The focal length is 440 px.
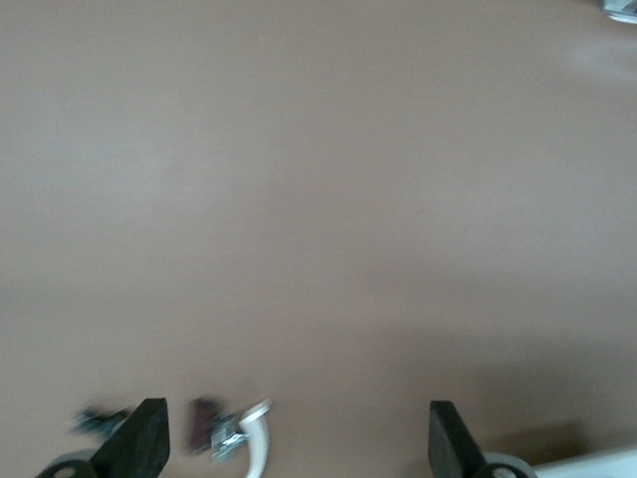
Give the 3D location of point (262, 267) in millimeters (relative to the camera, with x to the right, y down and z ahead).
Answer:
(-68, 35, 543)

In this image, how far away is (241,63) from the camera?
529mm

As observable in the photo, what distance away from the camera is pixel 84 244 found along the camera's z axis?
1.752 feet

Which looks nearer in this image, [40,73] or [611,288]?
[40,73]

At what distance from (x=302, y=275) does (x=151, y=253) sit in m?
0.184

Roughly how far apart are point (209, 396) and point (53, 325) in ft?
0.686

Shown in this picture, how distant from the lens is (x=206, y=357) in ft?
1.793

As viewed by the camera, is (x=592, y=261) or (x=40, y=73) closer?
(x=40, y=73)

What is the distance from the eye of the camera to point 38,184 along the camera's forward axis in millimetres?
529

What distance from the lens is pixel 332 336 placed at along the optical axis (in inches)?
21.67

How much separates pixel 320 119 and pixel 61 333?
1.342ft

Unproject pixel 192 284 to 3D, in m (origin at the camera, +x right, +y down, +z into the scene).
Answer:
(-0.153, 0.055, 0.541)

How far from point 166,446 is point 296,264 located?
15.48 inches

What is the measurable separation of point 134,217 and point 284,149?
0.197m

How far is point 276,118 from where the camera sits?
1.750 ft

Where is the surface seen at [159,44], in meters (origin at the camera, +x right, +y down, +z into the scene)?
(-0.184, -0.226, 0.525)

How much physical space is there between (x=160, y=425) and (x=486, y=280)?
487 mm

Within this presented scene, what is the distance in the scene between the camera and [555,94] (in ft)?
1.782

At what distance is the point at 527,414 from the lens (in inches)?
22.24

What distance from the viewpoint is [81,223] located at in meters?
0.533
